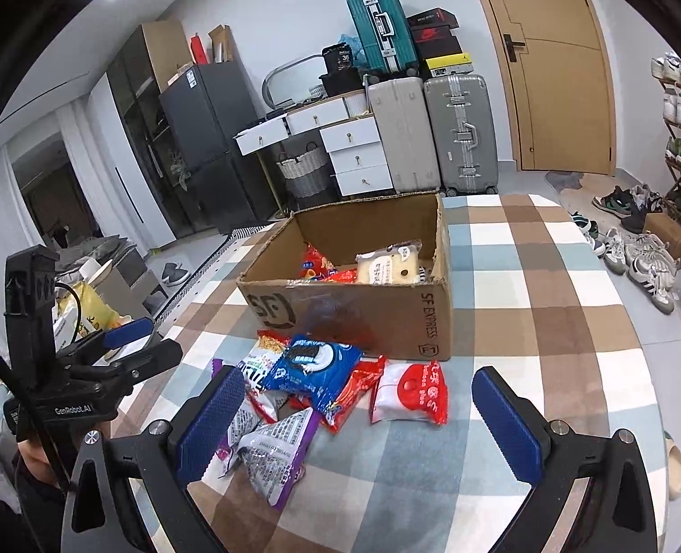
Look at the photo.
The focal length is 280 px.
Prompt: Report the depth value at the blue Oreo pack at pixel 316,371.
Response: 8 inches

Prompt: Report the depth value at the open cardboard box at pixel 391,310.
Response: 8 inches

Prompt: Report the depth value at the spot at 367,335.
Response: 9 inches

Prompt: Report the depth value at the spot at 262,177.
Response: 80 inches

Prompt: Report the depth value at the pale packet at pixel 388,268.
Response: 10 inches

Prompt: Report the depth value at the spot at 213,196.
Response: 85 inches

Prompt: i need the depth for the spot at 254,95
Response: 76 inches

